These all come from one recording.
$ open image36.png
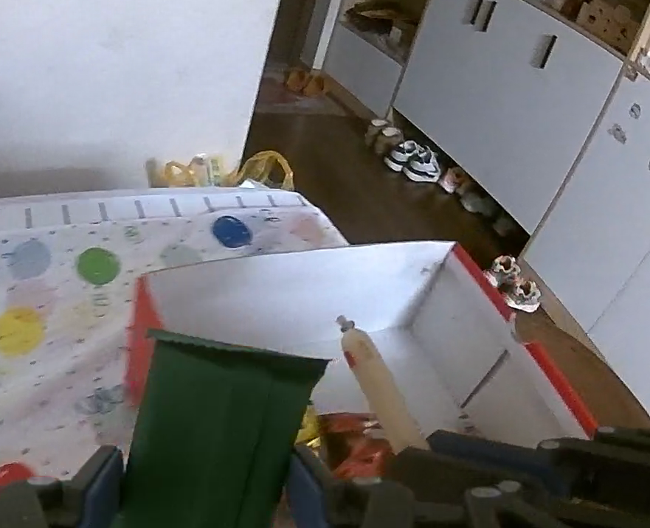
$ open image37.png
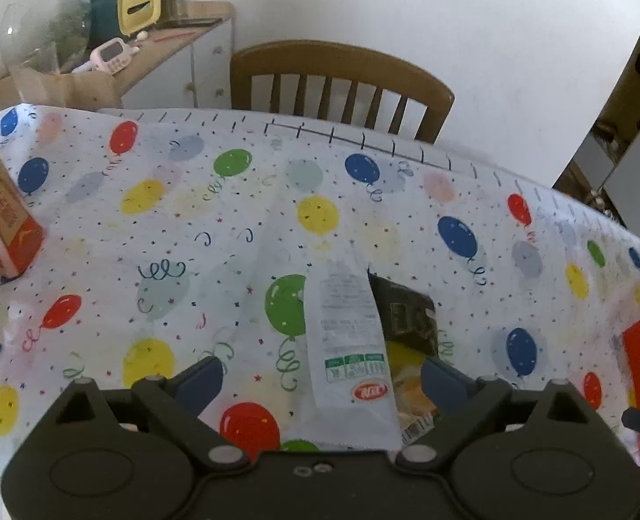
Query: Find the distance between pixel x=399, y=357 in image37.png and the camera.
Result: Approx. 22 cm
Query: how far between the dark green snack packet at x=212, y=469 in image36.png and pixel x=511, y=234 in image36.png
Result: Approx. 229 cm
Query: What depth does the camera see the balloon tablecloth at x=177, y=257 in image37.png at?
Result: Approx. 25 cm
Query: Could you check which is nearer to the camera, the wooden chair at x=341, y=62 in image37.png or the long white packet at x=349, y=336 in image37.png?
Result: The long white packet
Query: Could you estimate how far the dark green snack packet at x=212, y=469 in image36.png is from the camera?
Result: Approx. 13 cm
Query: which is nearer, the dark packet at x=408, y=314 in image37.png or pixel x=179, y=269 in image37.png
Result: The dark packet at x=408, y=314 in image37.png
